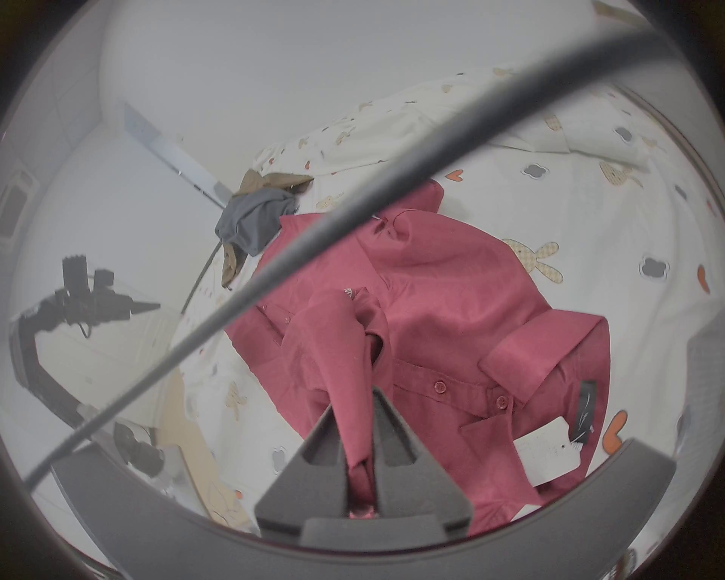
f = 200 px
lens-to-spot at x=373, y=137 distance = 0.45 meters
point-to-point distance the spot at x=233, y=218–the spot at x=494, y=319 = 0.68 meters
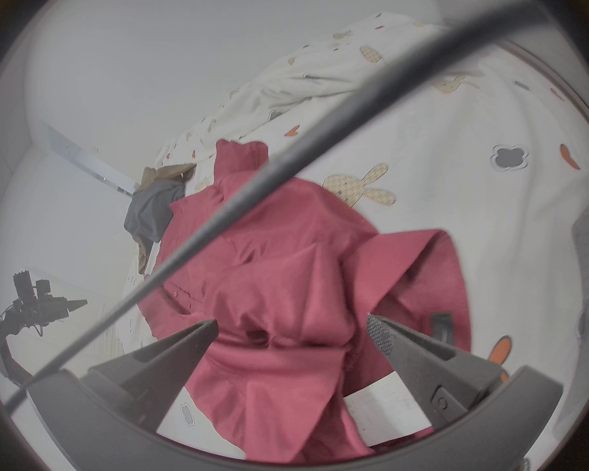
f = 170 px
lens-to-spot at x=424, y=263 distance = 0.09 meters
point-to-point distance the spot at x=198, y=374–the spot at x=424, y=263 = 0.28 meters
